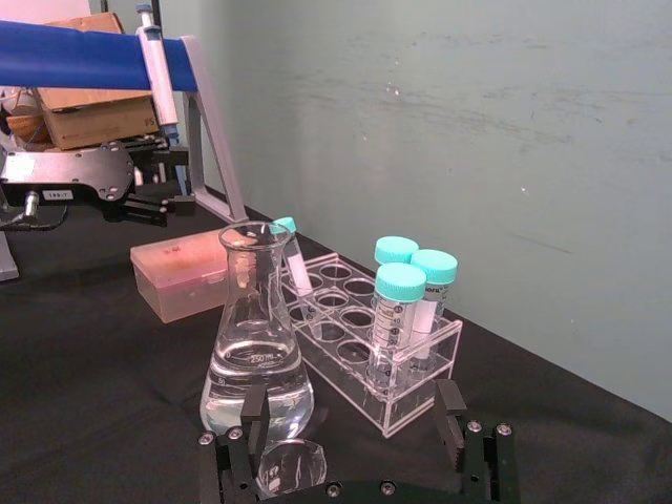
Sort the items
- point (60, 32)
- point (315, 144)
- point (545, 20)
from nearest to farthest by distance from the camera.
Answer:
point (60, 32), point (545, 20), point (315, 144)

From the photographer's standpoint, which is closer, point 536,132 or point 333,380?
point 333,380

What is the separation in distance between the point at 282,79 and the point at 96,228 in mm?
723

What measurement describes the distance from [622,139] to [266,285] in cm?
60.6

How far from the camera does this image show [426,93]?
82.4 centimetres

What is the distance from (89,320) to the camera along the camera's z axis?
1.346 ft

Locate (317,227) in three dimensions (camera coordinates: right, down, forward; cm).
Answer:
(-4.9, -7.6, 120.7)

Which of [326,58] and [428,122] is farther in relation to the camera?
[326,58]

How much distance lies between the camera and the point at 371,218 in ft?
3.383

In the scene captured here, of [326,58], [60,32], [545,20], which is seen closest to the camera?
[60,32]

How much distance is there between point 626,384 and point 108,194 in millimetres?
815

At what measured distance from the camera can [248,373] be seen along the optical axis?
0.895 ft

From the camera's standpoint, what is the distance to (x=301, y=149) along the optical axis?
1.161m

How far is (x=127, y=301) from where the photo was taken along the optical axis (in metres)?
0.444

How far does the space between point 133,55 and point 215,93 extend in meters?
0.966

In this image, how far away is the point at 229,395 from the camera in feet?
0.903

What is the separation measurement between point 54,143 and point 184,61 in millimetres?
1594

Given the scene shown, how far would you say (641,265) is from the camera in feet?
2.053

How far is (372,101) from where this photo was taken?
93.0 centimetres

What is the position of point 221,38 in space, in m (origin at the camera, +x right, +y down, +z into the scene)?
(-0.362, -0.687, 1.310)

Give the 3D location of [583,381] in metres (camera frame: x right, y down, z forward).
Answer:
(0.225, 0.116, 0.370)

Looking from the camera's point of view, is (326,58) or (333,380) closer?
(333,380)

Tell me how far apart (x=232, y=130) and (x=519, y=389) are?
129.0 centimetres
